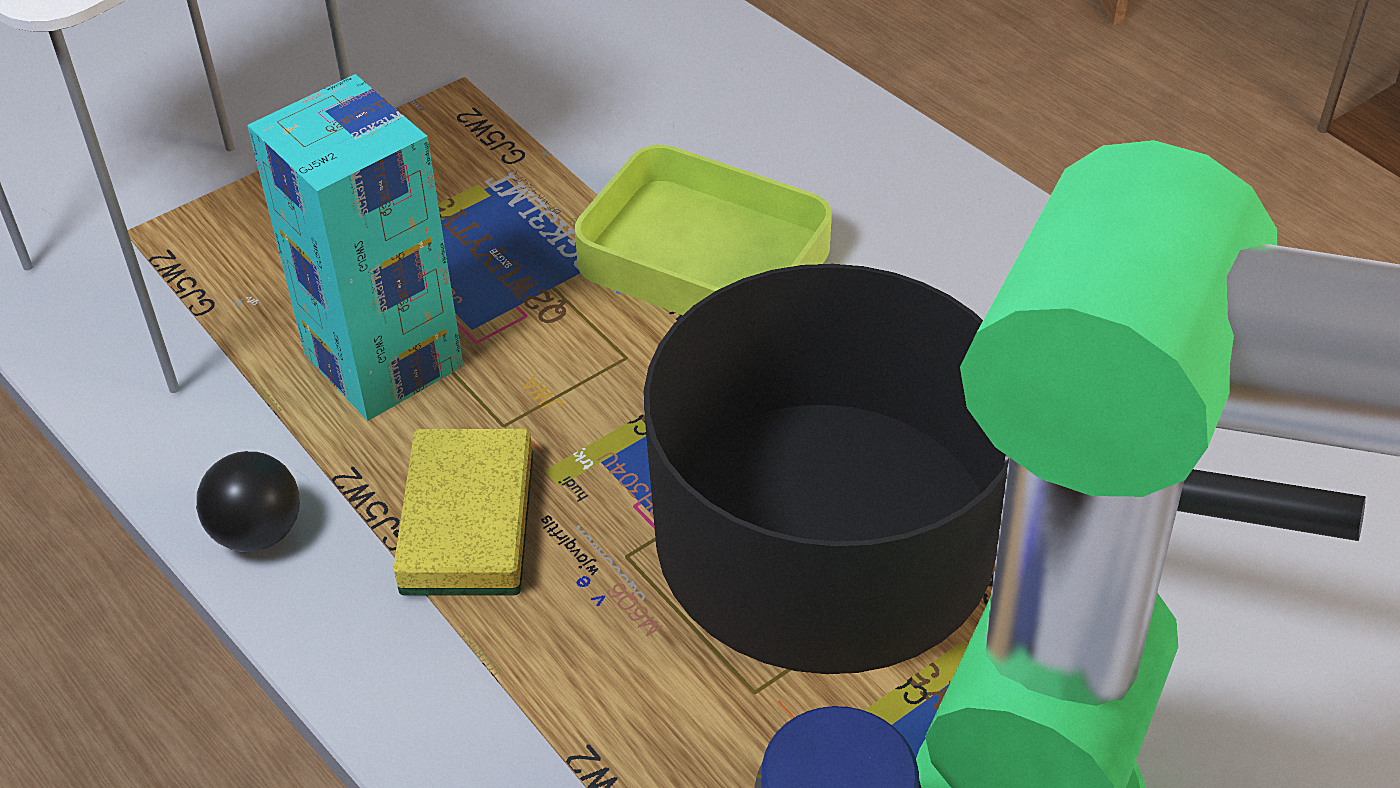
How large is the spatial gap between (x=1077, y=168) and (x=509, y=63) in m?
0.747

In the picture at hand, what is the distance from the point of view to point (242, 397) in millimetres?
1104

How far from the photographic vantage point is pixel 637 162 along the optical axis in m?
1.206

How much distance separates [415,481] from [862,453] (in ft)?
0.855

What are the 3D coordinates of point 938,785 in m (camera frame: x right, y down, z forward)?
(0.116, 0.190, 0.873)

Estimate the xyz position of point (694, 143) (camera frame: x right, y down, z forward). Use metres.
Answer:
(-0.004, -0.176, 1.264)

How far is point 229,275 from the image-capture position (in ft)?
3.850

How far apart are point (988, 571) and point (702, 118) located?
0.452 meters

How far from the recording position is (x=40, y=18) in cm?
88.5

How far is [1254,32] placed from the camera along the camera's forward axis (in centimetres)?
238.9

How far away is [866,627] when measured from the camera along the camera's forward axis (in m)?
0.927

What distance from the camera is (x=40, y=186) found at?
4.068 ft

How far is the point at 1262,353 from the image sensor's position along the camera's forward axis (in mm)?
606

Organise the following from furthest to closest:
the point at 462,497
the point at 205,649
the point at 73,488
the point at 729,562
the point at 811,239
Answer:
the point at 73,488 → the point at 205,649 → the point at 811,239 → the point at 462,497 → the point at 729,562

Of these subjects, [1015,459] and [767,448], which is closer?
[1015,459]

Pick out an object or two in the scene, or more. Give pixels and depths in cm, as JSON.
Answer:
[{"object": "tray", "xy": [694, 228], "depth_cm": 119.5}, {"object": "pot", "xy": [851, 457], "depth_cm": 105.7}]

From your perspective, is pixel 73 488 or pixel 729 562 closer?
pixel 729 562

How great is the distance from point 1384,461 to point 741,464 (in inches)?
14.93
